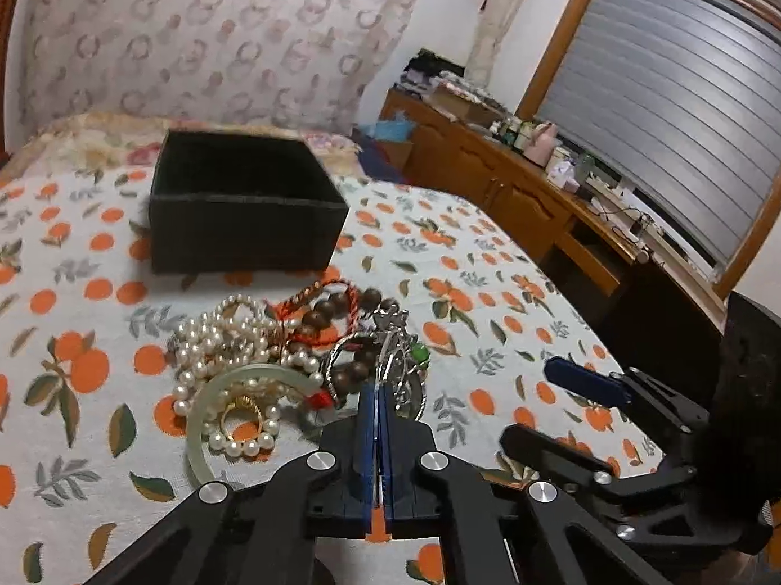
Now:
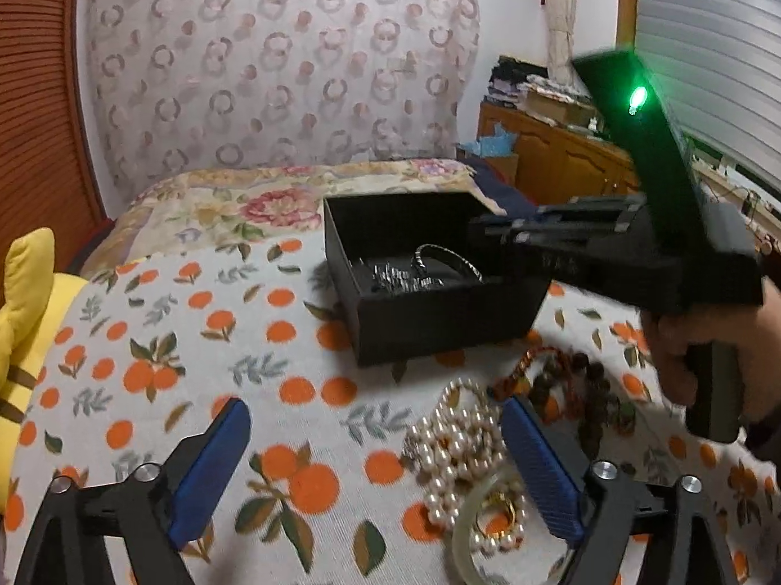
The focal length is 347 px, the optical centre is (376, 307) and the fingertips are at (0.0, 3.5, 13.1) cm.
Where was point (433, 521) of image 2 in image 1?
[177, 411]
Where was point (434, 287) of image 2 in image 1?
[223, 199]
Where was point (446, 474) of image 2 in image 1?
[196, 369]
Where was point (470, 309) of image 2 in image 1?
[255, 228]
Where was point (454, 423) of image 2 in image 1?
[216, 327]
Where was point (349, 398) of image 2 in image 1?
[138, 298]
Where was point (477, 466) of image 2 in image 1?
[224, 364]
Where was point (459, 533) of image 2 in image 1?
[191, 422]
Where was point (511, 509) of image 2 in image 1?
[259, 417]
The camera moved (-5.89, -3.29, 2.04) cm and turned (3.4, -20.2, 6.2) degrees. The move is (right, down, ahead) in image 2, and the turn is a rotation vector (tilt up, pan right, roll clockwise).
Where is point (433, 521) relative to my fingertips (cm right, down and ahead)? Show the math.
Match in image 1: (177, 411)
Lens distortion: too large to triangulate
Estimated depth ≈ 13.2 cm
Right of the camera ≈ 2.5 cm
Down from the camera ≈ 9.6 cm
Offset = (right, down, depth) - fingertips = (2.5, 9.6, 13.2) - (0.0, 3.5, 13.1) = (2.5, 6.1, 0.1) cm
Between the fingers? no
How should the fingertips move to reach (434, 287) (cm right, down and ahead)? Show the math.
Match in image 1: (223, 199)
Lens distortion: too large to triangulate
Estimated depth ≈ 18.0 cm
Right of the camera = (x - centre x) * depth / focal length = (434 - 376) * 18.0 / 347 = 3.0 cm
Down from the camera = (y - centre y) * depth / focal length = (287 - 307) * 18.0 / 347 = -1.0 cm
Offset = (right, down, depth) - fingertips = (3.0, -1.0, 18.0) - (0.0, 3.5, 13.1) = (3.0, -4.5, 4.9) cm
Between the fingers? no
